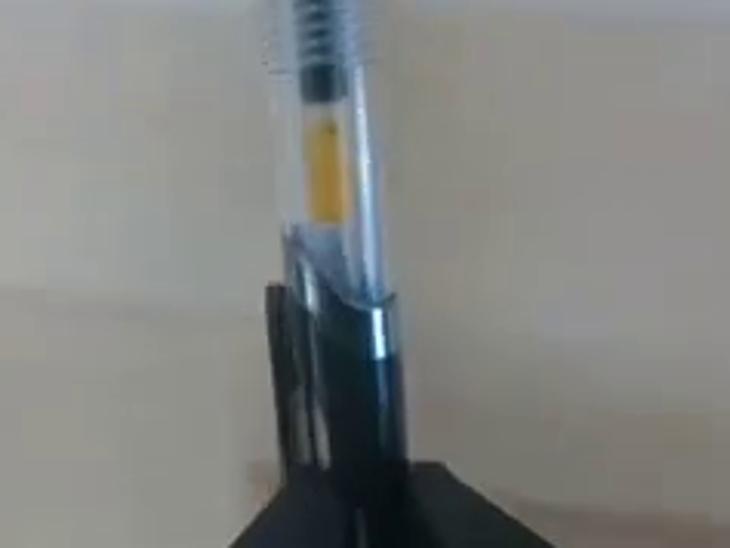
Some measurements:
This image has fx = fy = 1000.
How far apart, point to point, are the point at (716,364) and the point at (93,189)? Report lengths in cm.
9.1
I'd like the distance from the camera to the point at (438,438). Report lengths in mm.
144
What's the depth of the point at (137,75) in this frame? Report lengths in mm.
143
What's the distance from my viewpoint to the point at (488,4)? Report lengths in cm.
14.0
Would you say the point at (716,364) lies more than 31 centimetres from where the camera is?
no
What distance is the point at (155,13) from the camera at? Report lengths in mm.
142
